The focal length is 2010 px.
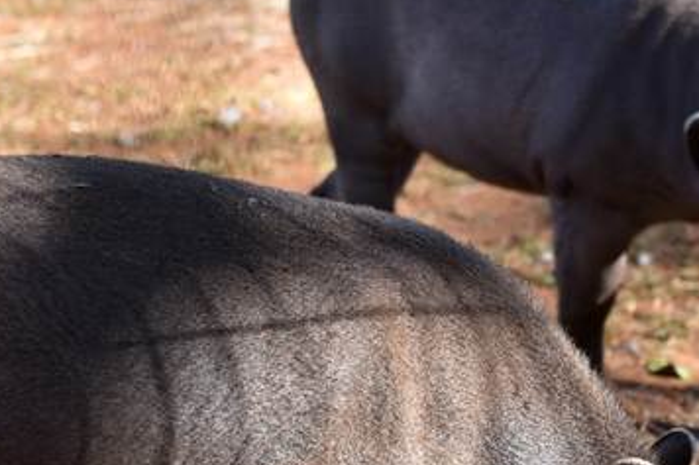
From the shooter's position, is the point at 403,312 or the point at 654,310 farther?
the point at 654,310

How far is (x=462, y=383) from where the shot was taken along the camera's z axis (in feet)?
14.2

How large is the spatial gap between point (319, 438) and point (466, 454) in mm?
330

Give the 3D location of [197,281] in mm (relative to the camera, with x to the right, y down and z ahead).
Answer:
(-326, 105, 4295)

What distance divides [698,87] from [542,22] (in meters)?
0.75

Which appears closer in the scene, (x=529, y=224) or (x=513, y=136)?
(x=513, y=136)

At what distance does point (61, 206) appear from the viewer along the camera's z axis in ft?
14.3

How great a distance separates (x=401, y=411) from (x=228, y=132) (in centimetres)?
668

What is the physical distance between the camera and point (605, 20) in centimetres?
691

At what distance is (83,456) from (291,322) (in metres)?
0.53

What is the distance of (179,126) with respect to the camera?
11.1m

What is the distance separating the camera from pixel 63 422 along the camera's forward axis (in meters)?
4.14

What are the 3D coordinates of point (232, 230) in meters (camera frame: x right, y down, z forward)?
(-0.26, 0.00, 4.42)

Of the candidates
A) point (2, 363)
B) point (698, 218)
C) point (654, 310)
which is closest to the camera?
point (2, 363)

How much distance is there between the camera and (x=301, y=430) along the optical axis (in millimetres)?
4224

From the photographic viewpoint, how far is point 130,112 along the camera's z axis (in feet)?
36.7

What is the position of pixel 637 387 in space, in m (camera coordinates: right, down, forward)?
(1.09, 0.59, 7.61)

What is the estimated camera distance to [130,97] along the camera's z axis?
37.8ft

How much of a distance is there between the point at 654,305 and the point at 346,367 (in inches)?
179

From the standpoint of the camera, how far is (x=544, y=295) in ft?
27.8

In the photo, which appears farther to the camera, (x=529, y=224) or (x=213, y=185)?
(x=529, y=224)

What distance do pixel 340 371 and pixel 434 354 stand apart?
22 centimetres

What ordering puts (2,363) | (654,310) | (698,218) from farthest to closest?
(654,310) → (698,218) → (2,363)
